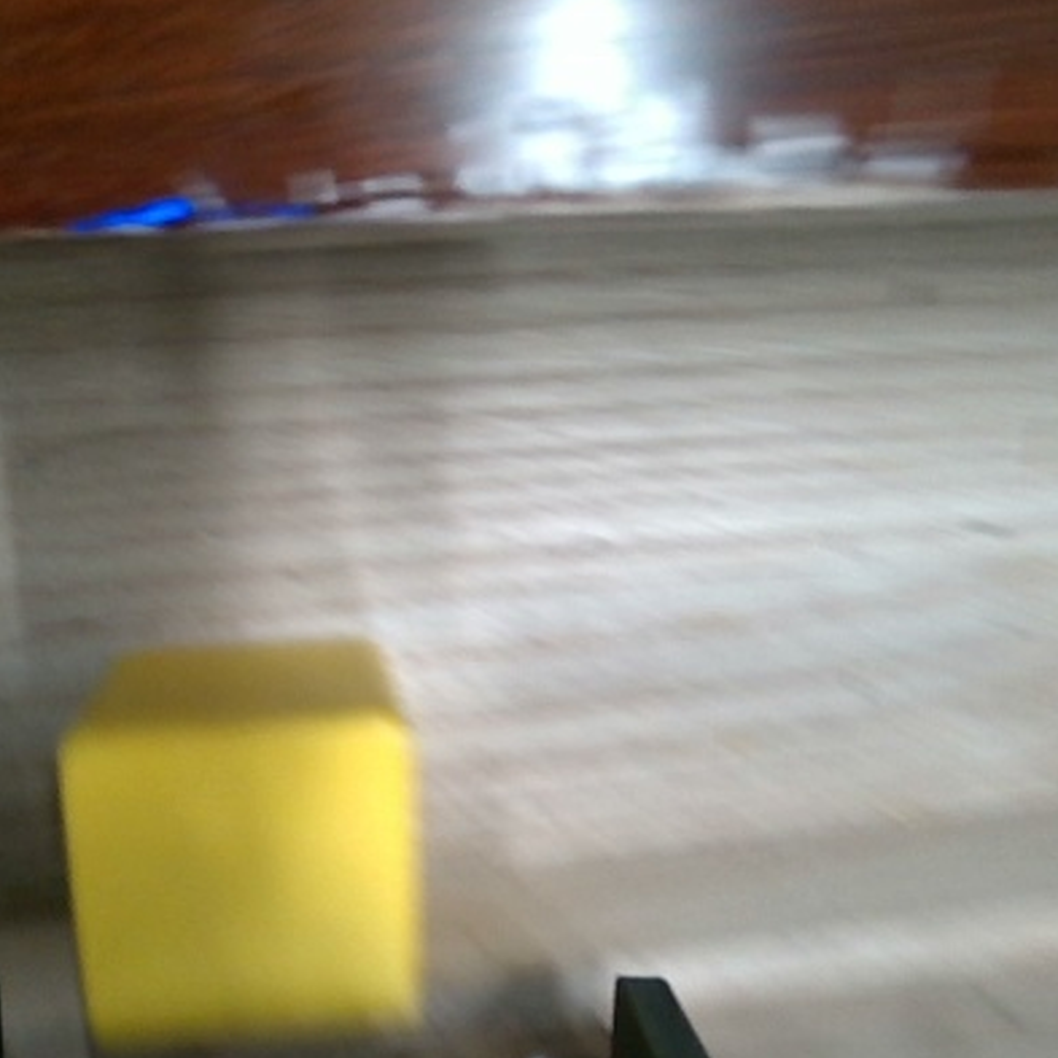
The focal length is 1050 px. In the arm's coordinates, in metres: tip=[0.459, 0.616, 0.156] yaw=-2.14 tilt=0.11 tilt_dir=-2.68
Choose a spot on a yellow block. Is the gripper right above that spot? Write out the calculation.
Yellow block: pixel (238, 841)
Going straight down, the gripper lands at: (317, 1002)
Error right in the image ~ -0.011 m
Error up in the image ~ 0.031 m
Image right, in the arm's axes = (cos(yaw), sin(yaw)) = (cos(-2.14), sin(-2.14)) = (-0.539, -0.842)
Image up, in the arm's axes = (-sin(yaw), cos(yaw)) = (0.842, -0.539)
Move = error right * image right + error up * image up = -0.011 * (-0.539, -0.842) + 0.031 * (0.842, -0.539) = (0.032, -0.007) m
New position = tip + move = (0.459, 0.616) + (0.032, -0.007) = (0.491, 0.609) m
Distance to move = sqrt(0.032**2 + (-0.007)**2) = 0.033 m
Lined up (within 0.02 m)? 0.033 >= 0.02, so no
